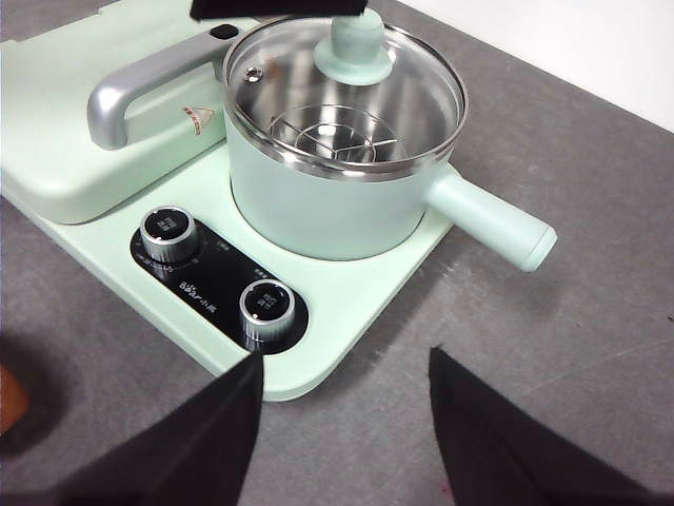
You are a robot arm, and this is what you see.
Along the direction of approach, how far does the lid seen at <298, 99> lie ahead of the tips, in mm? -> 260
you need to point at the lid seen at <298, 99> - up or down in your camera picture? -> up
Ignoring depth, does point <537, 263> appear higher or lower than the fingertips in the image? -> higher
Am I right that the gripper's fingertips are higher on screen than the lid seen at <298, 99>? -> no
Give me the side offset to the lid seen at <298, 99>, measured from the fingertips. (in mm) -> 35 left
